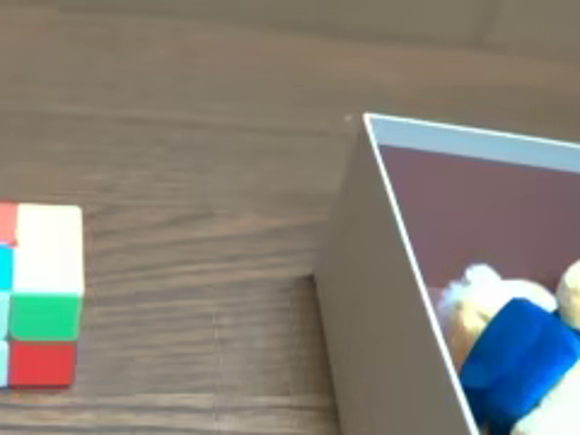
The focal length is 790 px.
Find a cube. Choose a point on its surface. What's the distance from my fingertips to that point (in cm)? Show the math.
Where the fingertips would meet: pixel (208, 384), depth ≈ 9.5 cm
Cube: pixel (10, 264), depth ≈ 28.0 cm
Ahead = object depth - fingertip depth = 28.0 - 9.5 = 18.5 cm
Right of the fingertips ≈ -7.3 cm
Down from the fingertips ≈ 2.3 cm
Total distance = √(ahead² + right² + down²) = √(18.5² + (-7.3)² + 2.3²) = 20.0 cm
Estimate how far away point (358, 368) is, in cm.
29.5
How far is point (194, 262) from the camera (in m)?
0.38
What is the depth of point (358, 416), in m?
0.29
